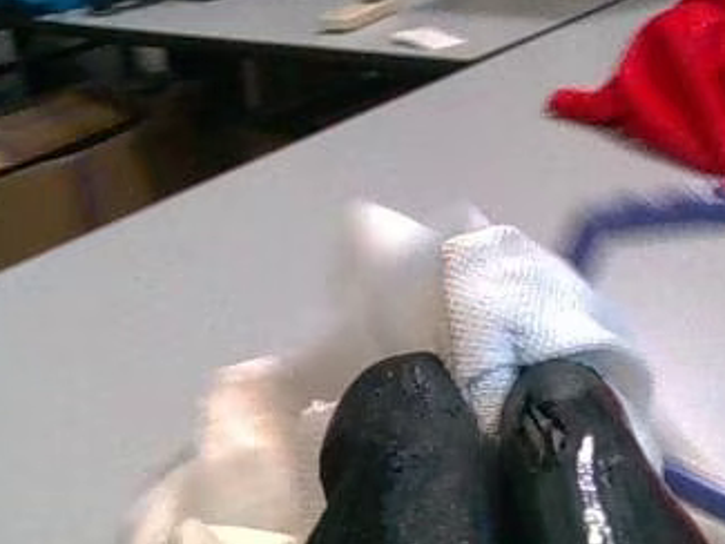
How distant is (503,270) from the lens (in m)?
0.10

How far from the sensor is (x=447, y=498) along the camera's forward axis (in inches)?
2.70

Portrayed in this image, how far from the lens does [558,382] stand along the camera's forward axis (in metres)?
0.08

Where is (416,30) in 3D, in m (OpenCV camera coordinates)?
(0.060, -0.264, 1.015)

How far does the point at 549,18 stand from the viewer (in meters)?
1.02

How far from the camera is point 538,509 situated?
2.68 inches

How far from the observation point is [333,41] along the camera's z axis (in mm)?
1024

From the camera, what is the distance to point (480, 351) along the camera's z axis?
91mm

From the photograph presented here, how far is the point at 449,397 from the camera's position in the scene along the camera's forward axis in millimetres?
84

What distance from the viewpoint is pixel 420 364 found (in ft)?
0.29
